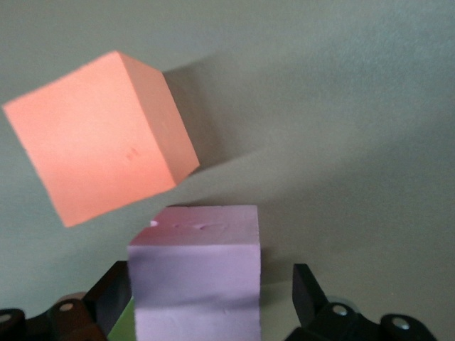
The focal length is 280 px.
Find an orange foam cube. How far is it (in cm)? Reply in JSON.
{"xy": [100, 136], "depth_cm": 11.9}
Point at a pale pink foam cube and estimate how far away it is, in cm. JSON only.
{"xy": [195, 280], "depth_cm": 12.6}
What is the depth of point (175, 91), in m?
0.171
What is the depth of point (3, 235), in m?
0.202
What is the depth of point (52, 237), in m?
0.199
